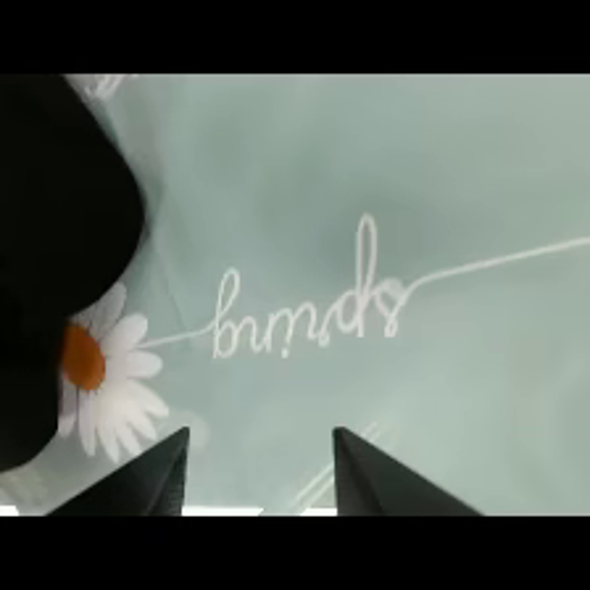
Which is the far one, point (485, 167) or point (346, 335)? point (346, 335)
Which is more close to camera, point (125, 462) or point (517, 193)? point (517, 193)
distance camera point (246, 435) 28.9 cm
